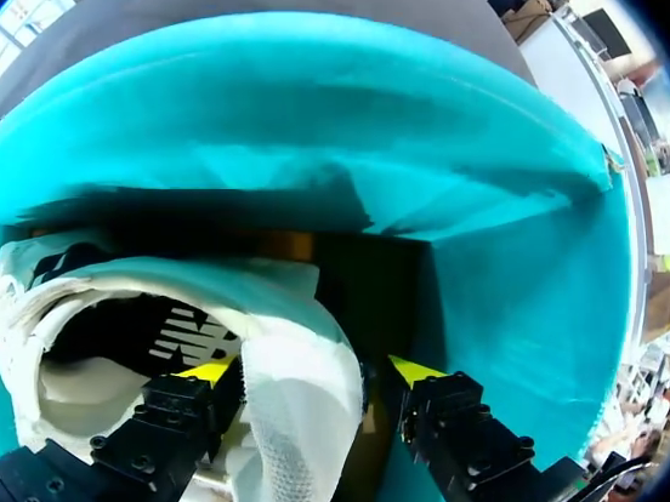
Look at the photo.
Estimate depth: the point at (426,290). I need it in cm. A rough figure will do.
15 centimetres
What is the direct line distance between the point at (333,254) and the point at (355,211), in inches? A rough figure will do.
2 inches
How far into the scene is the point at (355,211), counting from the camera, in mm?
101 millimetres
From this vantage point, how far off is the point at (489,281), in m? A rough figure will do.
0.09 metres
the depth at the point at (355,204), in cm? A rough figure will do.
9 centimetres
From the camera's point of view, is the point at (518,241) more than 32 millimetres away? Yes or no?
yes
